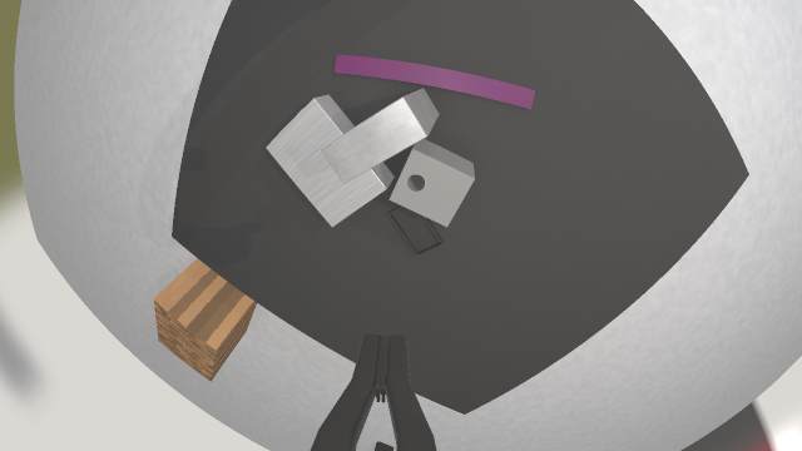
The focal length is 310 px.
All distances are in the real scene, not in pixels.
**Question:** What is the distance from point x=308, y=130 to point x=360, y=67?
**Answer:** approximately 11 cm

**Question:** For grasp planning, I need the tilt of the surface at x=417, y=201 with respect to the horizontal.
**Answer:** approximately 0 deg

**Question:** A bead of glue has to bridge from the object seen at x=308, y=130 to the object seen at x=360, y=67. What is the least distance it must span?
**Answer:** approximately 3 cm

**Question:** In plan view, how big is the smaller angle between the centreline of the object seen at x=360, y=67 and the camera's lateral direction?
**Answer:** approximately 9 deg

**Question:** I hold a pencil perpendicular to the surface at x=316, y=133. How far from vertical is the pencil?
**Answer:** approximately 0 deg

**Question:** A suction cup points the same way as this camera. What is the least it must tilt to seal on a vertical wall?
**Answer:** approximately 60 deg

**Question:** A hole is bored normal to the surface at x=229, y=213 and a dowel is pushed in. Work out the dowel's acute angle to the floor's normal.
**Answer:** approximately 0 deg

